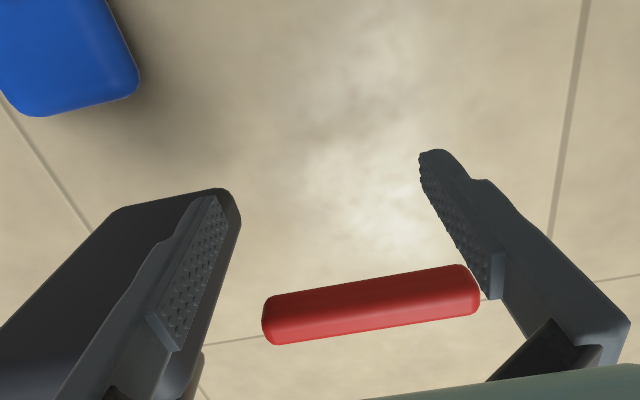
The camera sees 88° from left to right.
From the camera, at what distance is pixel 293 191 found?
419 mm

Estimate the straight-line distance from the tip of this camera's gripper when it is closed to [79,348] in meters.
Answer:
0.146

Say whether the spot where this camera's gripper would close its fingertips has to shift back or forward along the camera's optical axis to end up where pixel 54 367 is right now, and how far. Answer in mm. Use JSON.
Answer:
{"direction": "forward", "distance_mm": 30}

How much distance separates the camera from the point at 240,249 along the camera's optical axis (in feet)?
1.519

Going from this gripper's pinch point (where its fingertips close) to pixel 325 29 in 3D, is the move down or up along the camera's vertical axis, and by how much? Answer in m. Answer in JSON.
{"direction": "up", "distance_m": 0.163}

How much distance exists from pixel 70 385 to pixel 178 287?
0.031m

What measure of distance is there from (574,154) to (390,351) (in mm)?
408

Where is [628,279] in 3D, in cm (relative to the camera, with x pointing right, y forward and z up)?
(46.5, 50.5, -12.0)

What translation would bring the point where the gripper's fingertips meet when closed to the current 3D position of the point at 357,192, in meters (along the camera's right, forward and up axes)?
(0.048, 0.286, 0.006)

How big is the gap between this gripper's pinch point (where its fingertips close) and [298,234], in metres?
0.322

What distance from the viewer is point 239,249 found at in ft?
1.519

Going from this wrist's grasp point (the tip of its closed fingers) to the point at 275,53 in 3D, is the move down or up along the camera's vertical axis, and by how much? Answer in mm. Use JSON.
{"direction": "up", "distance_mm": 144}

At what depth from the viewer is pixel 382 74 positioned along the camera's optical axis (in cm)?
35.0

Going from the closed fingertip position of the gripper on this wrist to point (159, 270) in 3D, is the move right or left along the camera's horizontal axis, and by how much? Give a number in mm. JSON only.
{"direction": "left", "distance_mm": 45}

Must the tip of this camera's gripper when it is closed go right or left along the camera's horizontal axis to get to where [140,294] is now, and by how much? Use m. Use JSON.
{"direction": "left", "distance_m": 0.047}

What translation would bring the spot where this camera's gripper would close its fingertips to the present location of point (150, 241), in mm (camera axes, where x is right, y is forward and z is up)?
(-122, 107, -34)

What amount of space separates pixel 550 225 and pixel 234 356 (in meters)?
0.533

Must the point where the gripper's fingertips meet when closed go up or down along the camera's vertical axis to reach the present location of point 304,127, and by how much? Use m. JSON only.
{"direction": "up", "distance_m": 0.078}

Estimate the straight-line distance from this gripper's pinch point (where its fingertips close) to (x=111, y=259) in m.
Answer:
0.179

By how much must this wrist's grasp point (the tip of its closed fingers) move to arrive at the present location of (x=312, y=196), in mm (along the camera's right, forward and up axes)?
(-9, 288, 1)
